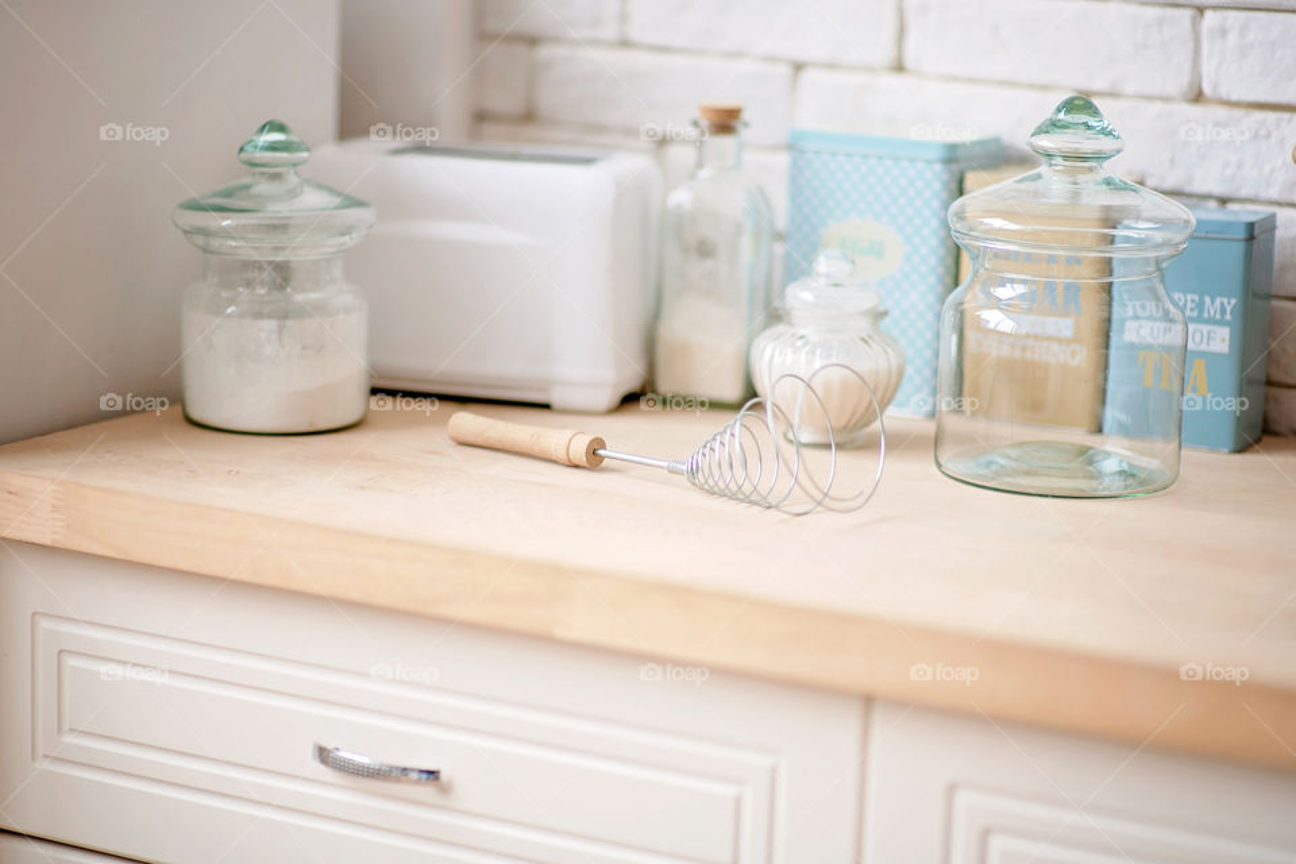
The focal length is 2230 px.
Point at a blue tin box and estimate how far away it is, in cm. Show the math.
Location: (886, 230)
Edges: (853, 135), (932, 413)
Span in pixels = √((932 − 853)² + (413 − 135)²) = 289 px
Physical span ≈ 18.9 cm
Depth = focal length × physical span ÷ span in pixels = 2230 × 18.9 ÷ 289 = 145.8 cm
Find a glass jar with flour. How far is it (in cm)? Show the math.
Location: (273, 299)
Edges: (270, 120), (276, 431)
Span in pixels = √((276 − 270)² + (431 − 120)²) = 311 px
Physical span ≈ 18.9 cm
Depth = focal length × physical span ÷ span in pixels = 2230 × 18.9 ÷ 311 = 135.5 cm
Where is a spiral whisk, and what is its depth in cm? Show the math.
Location: (725, 455)
Edges: (450, 435), (883, 459)
Span in pixels = √((883 − 450)² + (459 − 435)²) = 434 px
Physical span ≈ 25.8 cm
Depth = focal length × physical span ÷ span in pixels = 2230 × 25.8 ÷ 434 = 132.6 cm
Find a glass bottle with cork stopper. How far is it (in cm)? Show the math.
Location: (713, 267)
Edges: (702, 397), (726, 105)
Span in pixels = √((726 − 702)² + (397 − 105)²) = 293 px
Physical span ≈ 19.3 cm
Depth = focal length × physical span ÷ span in pixels = 2230 × 19.3 ÷ 293 = 146.9 cm
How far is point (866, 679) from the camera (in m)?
1.107
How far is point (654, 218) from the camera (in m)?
1.492
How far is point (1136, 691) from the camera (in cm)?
106.9
